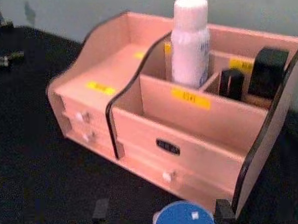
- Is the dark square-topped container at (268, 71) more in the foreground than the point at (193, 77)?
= Yes.
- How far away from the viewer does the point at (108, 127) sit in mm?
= 321
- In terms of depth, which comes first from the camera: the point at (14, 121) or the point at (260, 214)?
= point at (260, 214)
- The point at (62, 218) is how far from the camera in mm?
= 300
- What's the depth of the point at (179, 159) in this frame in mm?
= 282
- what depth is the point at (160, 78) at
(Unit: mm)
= 377
